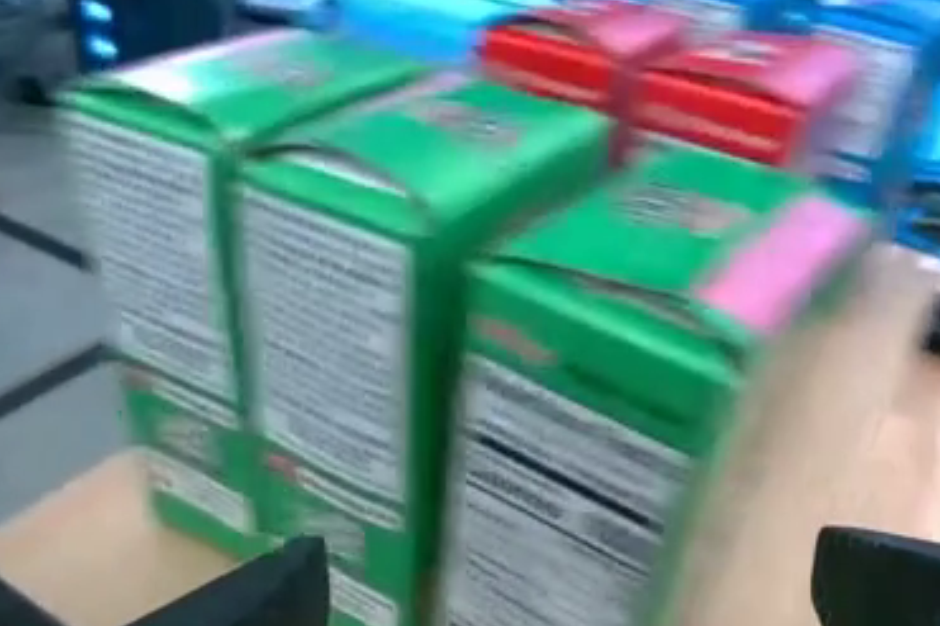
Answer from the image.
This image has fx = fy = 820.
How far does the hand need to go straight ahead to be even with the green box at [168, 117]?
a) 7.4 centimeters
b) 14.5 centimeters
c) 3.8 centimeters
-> a
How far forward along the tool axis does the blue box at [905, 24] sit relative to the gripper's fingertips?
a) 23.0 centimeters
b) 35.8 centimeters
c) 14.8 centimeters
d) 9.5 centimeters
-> a
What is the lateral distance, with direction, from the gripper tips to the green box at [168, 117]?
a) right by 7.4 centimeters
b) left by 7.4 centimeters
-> b
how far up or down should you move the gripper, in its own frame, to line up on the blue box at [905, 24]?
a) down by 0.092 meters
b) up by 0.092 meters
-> b
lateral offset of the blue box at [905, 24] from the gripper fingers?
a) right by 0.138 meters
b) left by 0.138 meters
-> a
